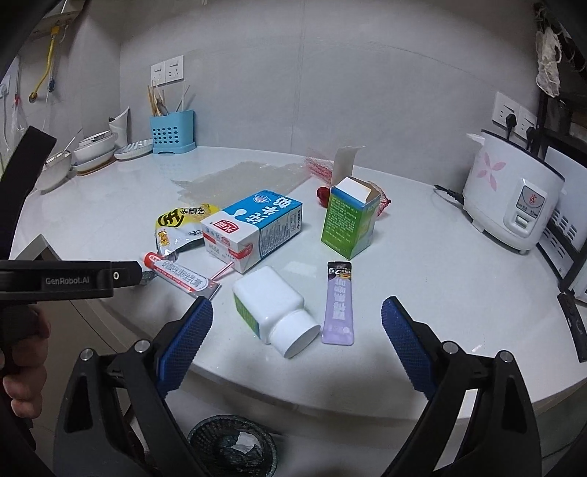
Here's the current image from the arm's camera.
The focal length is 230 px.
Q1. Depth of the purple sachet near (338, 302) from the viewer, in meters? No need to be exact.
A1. The camera is 0.20 m from the purple sachet near (338, 302).

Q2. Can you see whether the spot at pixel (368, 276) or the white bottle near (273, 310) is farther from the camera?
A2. It would be the spot at pixel (368, 276).

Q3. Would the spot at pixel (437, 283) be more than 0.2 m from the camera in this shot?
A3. Yep

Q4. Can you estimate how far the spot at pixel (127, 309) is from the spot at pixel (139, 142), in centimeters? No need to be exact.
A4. The distance is about 80 cm.

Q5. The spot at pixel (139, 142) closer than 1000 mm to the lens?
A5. Yep

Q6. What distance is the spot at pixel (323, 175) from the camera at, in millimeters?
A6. About 449 mm.

